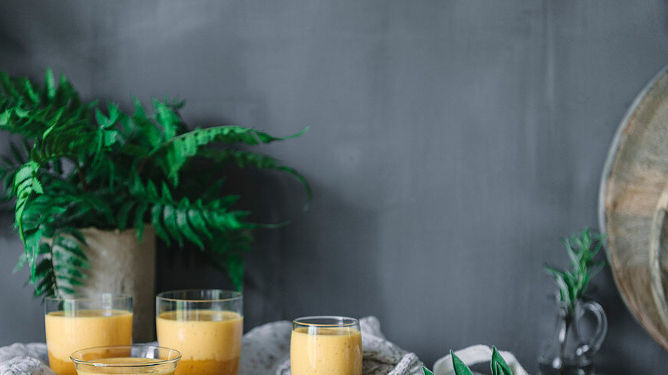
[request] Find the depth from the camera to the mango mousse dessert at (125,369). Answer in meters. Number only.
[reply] 1.06
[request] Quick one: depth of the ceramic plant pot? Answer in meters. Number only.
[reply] 1.27
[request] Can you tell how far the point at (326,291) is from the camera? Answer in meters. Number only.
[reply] 1.40
